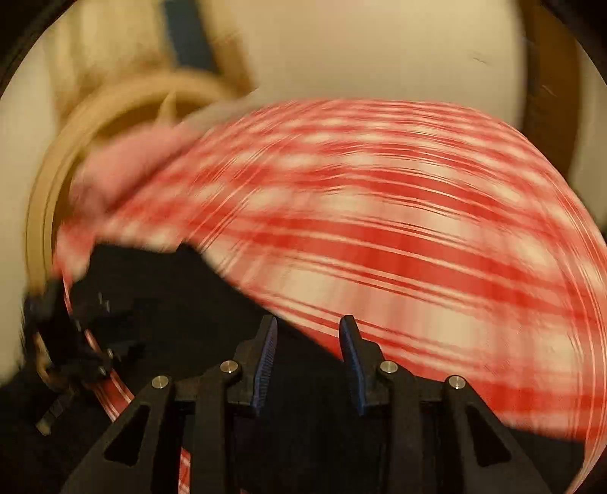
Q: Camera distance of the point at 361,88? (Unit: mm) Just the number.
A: 1537
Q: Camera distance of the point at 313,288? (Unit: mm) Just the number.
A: 262
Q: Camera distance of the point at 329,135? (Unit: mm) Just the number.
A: 636
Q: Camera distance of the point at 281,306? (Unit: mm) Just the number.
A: 253
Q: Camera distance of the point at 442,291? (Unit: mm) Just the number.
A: 225
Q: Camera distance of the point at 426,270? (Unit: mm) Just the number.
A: 248
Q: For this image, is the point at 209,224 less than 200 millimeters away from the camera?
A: nope
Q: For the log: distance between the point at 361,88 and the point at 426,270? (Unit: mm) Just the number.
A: 1982
